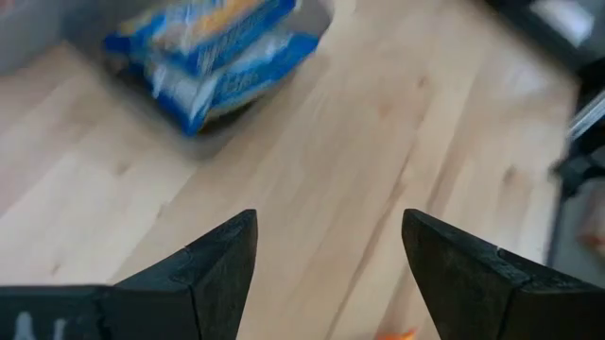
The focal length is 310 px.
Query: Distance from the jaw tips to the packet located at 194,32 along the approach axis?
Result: 15.4 cm
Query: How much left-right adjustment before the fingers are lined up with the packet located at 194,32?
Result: 9.4 cm to the left
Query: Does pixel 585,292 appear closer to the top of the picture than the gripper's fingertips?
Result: no
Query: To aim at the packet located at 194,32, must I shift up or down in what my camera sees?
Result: up
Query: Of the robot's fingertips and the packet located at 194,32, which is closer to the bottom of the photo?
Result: the robot's fingertips
